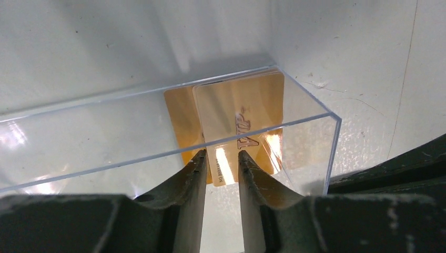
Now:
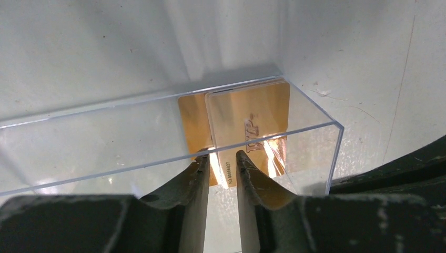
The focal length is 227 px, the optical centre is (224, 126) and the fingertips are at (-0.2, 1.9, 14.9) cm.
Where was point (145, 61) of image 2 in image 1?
[125, 55]
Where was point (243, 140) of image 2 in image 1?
[234, 135]
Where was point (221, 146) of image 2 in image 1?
[210, 141]
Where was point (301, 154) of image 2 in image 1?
[299, 150]
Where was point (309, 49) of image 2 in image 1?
[302, 37]
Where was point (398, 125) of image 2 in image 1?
[404, 117]
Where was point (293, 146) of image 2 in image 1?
[290, 142]
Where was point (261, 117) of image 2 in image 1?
[253, 110]
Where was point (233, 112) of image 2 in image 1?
[223, 105]
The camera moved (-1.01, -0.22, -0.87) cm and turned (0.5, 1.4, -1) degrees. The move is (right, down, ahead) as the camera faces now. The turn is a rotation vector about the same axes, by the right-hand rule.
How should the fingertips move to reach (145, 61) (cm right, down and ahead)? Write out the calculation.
Same point in image 1: (125, 55)
Lens distortion: small
With the camera's turn undone = (125, 55) rotated by (-0.5, -1.4, 1) degrees = (120, 55)
Parallax in x = 120 - 145 = -25 px
Pixels from centre = 120 - 224 = -104 px
Depth = (focal length * move right - pixels from centre * move ahead) / parallax = (227 * (-1.01) - (-104) * (-0.87)) / (-25) = (-229.27 - 90.48) / (-25) = -319.75 / (-25) = 12.8 cm
Right of the camera = (x - centre x) * depth / focal length = (145 - 224) * 12.8 / 227 = -4.5 cm
Down from the camera = (y - centre y) * depth / focal length = (61 - 126) * 12.8 / 227 = -3.7 cm
From the fingertips = (right, down, depth) - fingertips = (-4.5, -3.7, 12.8) - (-0.2, 1.9, 14.9) = (-4.3, -5.6, -2.1) cm
Would closing now pinch that exact spot? no
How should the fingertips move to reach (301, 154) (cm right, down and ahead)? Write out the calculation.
Same point in image 1: (299, 150)
Lens distortion: small
With the camera's turn undone = (299, 150) rotated by (-0.5, -1.4, 1) degrees = (293, 153)
Parallax in x = 293 - 301 = -8 px, too small to triangulate
Estimated depth ~ 19.4 cm
Right of the camera = (x - centre x) * depth / focal length = (301 - 224) * 19.4 / 227 = 6.6 cm
Down from the camera = (y - centre y) * depth / focal length = (154 - 126) * 19.4 / 227 = 2.4 cm
From the fingertips = (right, down, depth) - fingertips = (6.6, 2.4, 19.4) - (-0.2, 1.9, 14.9) = (6.8, 0.5, 4.5) cm
Would closing now pinch that exact spot? no
